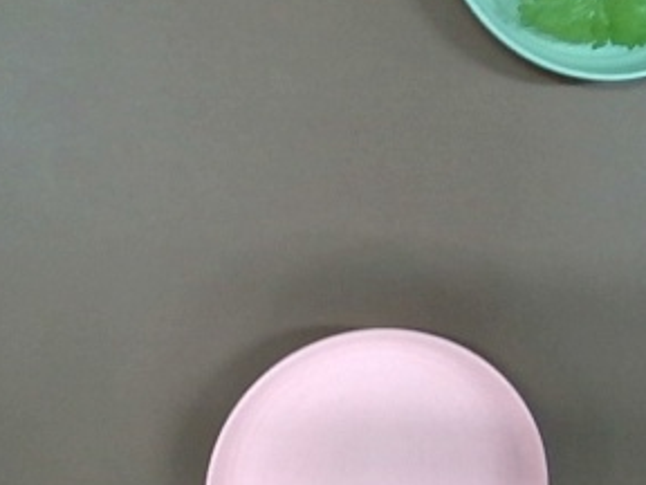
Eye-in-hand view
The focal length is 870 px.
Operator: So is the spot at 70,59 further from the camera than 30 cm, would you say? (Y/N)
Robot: Y
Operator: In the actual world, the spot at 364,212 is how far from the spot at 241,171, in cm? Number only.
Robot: 7.2
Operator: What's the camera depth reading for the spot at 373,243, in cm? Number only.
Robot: 49.7
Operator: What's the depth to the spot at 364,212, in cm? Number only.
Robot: 49.6
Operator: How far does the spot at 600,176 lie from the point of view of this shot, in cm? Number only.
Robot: 50.8
